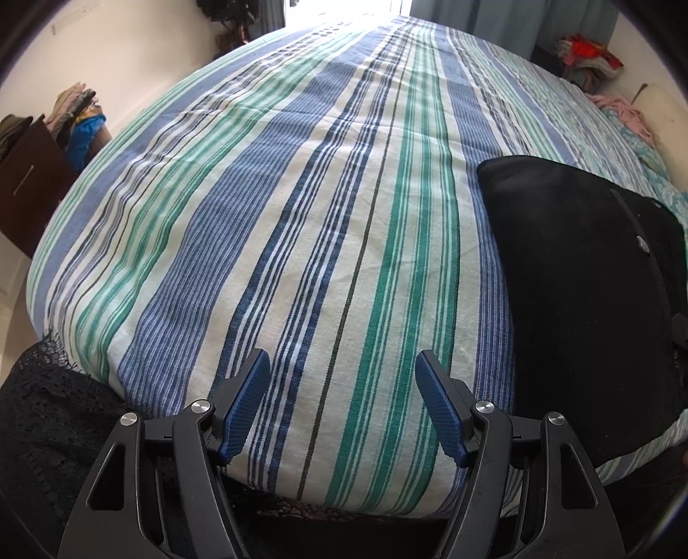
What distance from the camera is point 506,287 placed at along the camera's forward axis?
0.149m

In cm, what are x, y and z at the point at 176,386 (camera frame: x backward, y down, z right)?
(-12.0, 5.6, -9.1)

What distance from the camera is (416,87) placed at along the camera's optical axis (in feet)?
0.982

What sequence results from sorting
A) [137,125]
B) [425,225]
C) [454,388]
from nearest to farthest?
[454,388]
[425,225]
[137,125]

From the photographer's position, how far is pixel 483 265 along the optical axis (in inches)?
6.16

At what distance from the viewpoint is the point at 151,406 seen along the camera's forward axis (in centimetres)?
11.1

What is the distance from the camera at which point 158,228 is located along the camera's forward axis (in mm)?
166

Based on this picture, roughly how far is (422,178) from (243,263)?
15.4cm

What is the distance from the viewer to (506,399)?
0.388ft

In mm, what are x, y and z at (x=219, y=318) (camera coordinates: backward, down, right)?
(-137, 19, -68)

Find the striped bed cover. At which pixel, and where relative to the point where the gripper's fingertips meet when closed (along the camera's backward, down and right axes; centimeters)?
(300, 193), offset (-5.2, -10.0, -2.8)

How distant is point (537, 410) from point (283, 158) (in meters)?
0.254

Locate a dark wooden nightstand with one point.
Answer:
(26, 189)

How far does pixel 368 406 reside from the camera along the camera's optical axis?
119 mm

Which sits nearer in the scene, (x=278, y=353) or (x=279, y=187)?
(x=278, y=353)

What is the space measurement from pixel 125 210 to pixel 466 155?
0.330 metres

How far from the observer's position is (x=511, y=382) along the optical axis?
12.3cm

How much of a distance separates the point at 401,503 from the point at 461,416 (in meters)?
0.081

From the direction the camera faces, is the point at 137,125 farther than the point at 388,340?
Yes
